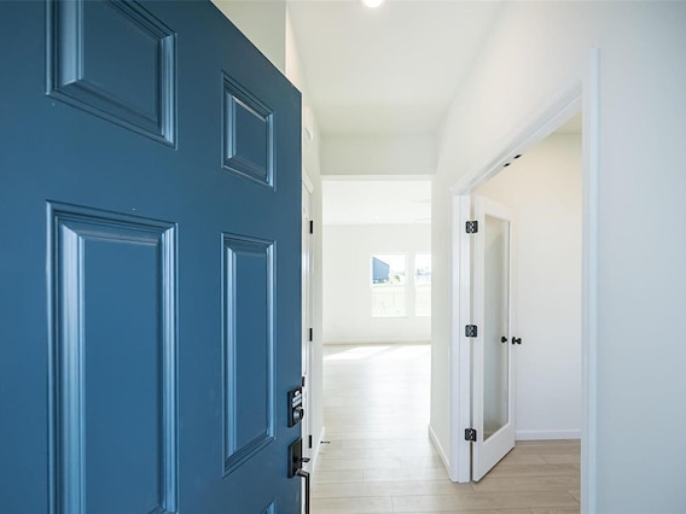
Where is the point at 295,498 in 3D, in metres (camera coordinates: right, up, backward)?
(-0.14, -0.70, -1.19)

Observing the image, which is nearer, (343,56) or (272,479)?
(272,479)

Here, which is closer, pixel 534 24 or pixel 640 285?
pixel 640 285

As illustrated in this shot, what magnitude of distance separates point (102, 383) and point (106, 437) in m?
0.08

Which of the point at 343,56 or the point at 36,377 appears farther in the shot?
the point at 343,56

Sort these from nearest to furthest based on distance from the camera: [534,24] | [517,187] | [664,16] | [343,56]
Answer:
[664,16] → [534,24] → [343,56] → [517,187]

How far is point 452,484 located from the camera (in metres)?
2.94

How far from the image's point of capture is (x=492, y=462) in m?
3.19

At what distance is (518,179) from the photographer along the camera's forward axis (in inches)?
151

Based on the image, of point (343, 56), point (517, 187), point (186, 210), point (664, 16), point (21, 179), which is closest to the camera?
point (21, 179)

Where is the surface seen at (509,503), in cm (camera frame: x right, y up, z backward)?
(108, -161, -270)

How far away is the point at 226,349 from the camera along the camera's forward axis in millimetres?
860

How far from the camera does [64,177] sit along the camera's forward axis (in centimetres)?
52

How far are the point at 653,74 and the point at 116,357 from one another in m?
1.34

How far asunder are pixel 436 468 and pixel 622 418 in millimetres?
2421

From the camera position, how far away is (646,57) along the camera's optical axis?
105 centimetres

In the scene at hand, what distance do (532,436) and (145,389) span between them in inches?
159

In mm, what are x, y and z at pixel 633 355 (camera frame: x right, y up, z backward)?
(753, -256, -1090)

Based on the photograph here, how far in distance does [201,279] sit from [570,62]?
1284 millimetres

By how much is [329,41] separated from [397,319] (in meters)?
8.12

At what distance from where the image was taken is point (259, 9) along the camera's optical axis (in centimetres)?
166

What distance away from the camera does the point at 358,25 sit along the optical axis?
6.59 ft

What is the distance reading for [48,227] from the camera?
19.7 inches
